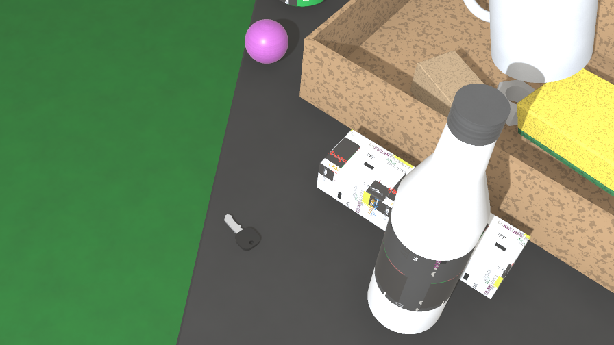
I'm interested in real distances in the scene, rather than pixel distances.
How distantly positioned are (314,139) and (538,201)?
205 millimetres

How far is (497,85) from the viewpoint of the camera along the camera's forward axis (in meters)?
0.704

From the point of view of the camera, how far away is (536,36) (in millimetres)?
604

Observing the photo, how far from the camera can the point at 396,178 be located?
58.5 centimetres

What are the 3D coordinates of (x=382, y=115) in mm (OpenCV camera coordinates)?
(66, -50, 621)

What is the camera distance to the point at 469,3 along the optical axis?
68.0 cm

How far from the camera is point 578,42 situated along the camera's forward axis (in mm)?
614

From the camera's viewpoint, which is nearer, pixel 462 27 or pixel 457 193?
pixel 457 193

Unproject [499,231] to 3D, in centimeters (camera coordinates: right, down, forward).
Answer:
(15.2, 4.7, 56.0)

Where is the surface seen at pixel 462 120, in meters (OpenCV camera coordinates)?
(0.082, -0.027, 0.371)

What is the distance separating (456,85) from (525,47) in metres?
0.068

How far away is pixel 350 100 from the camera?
635 millimetres

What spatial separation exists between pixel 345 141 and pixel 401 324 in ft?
0.536

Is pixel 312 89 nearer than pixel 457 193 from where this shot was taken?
No

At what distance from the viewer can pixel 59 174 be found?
1727mm

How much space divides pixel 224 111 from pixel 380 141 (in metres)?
1.276

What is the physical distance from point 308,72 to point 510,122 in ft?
0.646

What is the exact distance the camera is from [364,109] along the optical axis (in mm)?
630

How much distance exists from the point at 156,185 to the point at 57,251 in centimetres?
27.8

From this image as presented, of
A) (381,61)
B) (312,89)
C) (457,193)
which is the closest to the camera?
(457,193)

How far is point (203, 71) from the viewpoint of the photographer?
196.2 cm

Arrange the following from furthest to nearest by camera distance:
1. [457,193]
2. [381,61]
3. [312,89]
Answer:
[381,61]
[312,89]
[457,193]
